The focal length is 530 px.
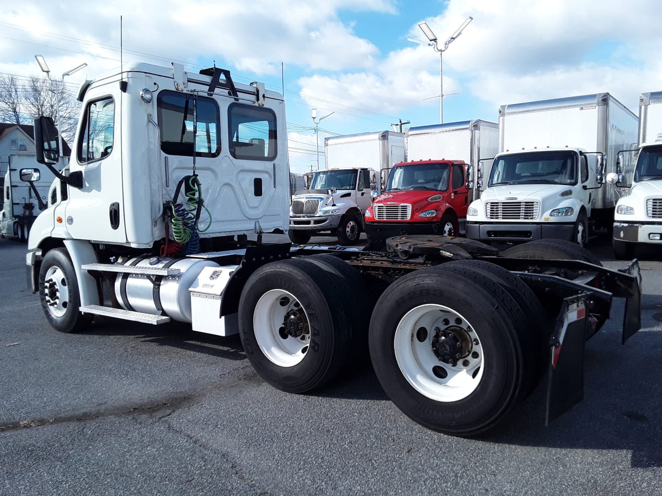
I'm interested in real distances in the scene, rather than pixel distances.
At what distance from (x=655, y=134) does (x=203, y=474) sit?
1236 cm

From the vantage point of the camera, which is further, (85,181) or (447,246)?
(85,181)

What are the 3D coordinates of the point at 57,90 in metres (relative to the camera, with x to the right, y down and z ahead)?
(-6.93, -4.00, 13.37)

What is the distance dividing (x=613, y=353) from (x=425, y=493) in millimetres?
3071

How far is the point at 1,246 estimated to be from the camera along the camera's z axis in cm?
2020

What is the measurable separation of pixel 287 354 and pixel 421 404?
1.33 m

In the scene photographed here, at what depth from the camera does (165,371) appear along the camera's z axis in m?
4.89

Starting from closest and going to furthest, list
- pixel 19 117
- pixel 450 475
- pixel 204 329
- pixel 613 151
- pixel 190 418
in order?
pixel 450 475 < pixel 190 418 < pixel 204 329 < pixel 613 151 < pixel 19 117

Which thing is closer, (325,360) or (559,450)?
(559,450)

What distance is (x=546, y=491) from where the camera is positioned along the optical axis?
2.79 meters

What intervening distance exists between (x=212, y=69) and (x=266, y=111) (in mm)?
839

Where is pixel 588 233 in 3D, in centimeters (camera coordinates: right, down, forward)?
(590, -34, 1212)

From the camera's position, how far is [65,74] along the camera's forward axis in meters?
5.62

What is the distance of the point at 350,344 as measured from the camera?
4016 mm

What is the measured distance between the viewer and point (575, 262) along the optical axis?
14.2 feet

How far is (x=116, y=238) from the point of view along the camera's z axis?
18.3 feet

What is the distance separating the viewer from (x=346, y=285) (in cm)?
411

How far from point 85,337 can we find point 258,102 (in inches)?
135

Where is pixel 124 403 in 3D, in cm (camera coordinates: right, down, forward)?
(-164, 123, 418)

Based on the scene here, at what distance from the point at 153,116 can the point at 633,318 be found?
472cm

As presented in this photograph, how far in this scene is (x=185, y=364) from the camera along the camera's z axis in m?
5.09

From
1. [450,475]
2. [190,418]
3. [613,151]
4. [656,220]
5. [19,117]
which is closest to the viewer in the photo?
[450,475]

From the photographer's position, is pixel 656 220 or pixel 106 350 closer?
pixel 106 350
